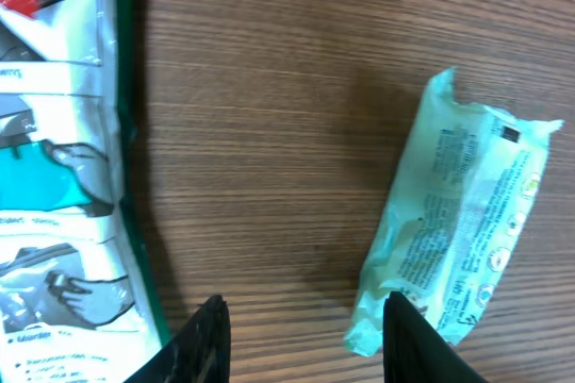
> Distance from the jaw tips to the packet at (x=464, y=213) along the approach axis?
About 0.060 m
> How far must I translate sideways so my jaws align with the packet at (x=464, y=213)?
0.065 m to the right
